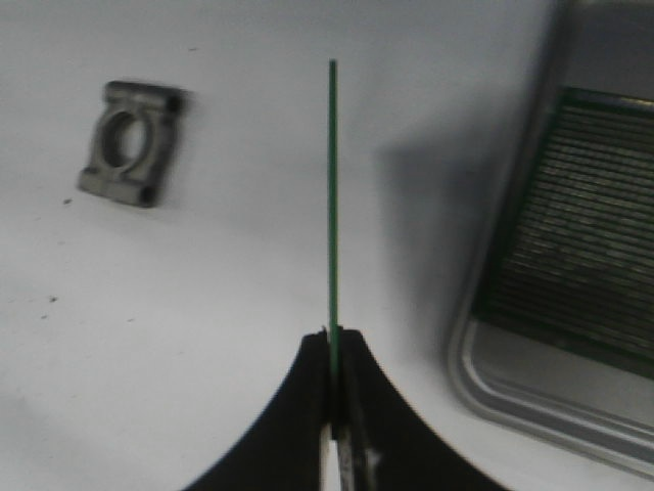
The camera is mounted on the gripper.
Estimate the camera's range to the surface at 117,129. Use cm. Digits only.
23.7
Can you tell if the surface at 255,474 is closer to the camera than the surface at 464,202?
yes
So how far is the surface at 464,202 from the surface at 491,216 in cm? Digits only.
1.1
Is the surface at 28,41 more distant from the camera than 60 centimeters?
no
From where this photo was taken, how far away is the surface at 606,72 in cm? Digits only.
16.3
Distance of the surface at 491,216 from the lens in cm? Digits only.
17.1
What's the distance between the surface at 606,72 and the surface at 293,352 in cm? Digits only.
14.6
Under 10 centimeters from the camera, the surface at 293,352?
no
